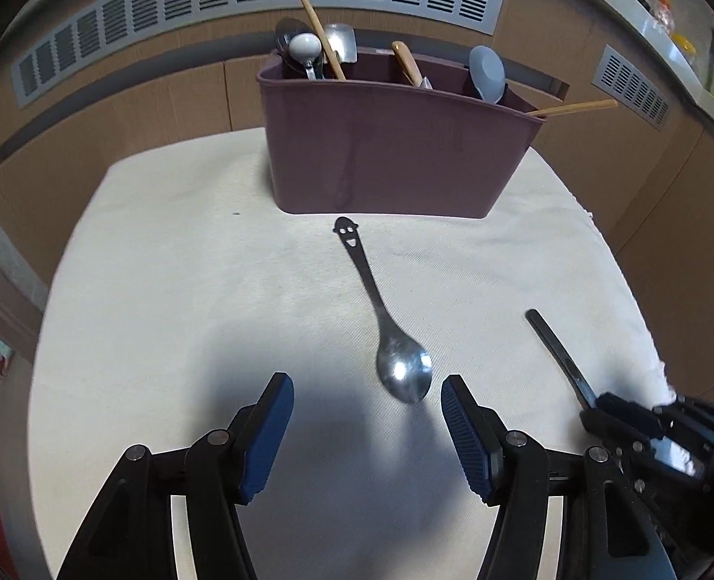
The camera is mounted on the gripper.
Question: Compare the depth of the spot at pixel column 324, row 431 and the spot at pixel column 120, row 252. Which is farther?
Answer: the spot at pixel column 120, row 252

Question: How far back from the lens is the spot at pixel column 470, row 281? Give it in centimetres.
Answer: 20.1 cm

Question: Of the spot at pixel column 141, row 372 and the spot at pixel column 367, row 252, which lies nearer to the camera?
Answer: the spot at pixel column 141, row 372

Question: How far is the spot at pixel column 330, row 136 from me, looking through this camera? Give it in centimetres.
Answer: 16.3 cm

